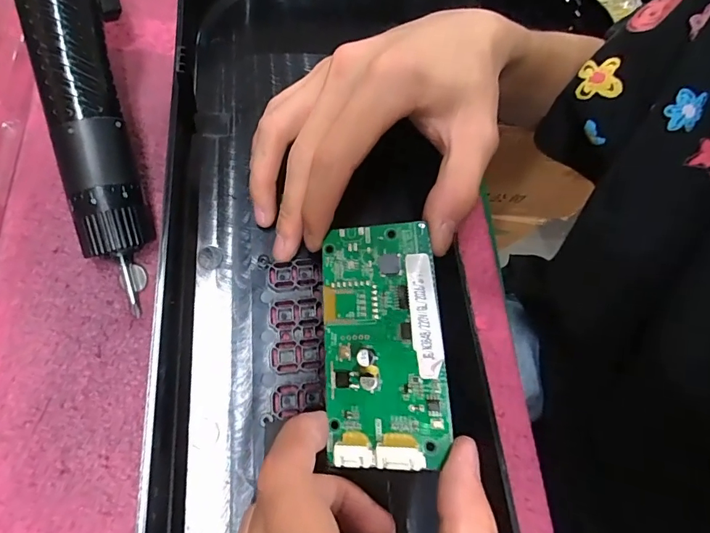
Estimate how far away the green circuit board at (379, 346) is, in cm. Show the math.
Edge pixels: (381, 225), (390, 471)
Actual size ~ 10.0 cm
Apparent size = sqrt((390 - 381)**2 + (471 - 225)**2) = 246 px
Focal length ~ 440 px
Distance from the camera = focal length * actual size / apparent size = 440 * 10.0 / 246 = 17.9 cm
